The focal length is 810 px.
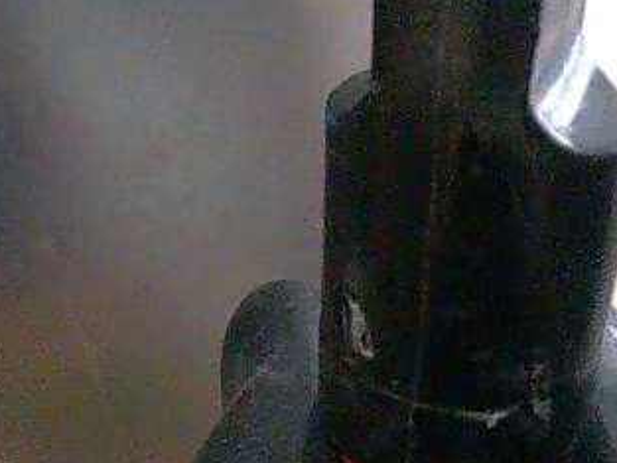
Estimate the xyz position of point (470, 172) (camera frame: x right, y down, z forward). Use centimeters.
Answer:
(1.1, -0.4, 5.4)

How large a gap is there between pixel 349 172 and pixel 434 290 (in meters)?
0.011

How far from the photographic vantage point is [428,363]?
5.9cm

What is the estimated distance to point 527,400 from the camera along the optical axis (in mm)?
60

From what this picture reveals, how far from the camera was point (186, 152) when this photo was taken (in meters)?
0.378

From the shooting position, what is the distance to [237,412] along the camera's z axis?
7.0 cm

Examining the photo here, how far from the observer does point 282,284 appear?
0.103 meters

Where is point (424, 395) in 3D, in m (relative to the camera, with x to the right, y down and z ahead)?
(0.009, 0.013, 0.060)

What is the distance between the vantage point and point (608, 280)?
0.059 meters

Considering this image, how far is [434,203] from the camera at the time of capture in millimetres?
55

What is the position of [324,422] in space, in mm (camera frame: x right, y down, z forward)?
(1, 17, 69)

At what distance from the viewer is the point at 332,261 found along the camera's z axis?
0.205ft

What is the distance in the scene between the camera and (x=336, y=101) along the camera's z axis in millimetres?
61
